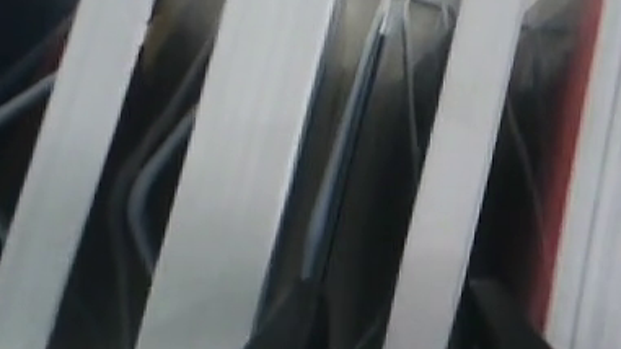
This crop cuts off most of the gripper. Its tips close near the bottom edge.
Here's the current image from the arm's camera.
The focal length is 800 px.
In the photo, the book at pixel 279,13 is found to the left of the gripper.
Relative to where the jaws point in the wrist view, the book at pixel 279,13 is 4.2 centimeters up.
